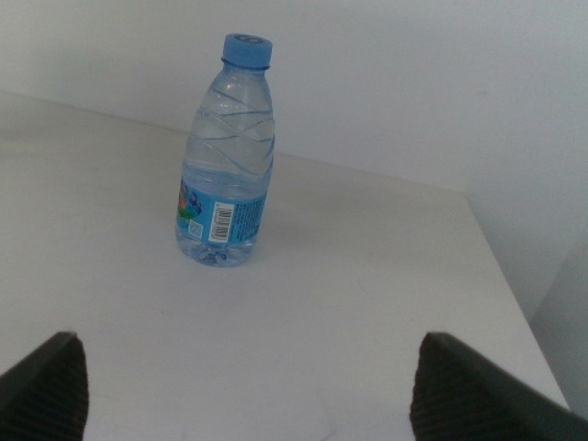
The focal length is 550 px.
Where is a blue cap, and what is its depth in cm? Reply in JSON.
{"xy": [245, 48], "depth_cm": 35.0}
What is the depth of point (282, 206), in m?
0.528
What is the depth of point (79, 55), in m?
0.616
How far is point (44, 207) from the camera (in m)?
0.454
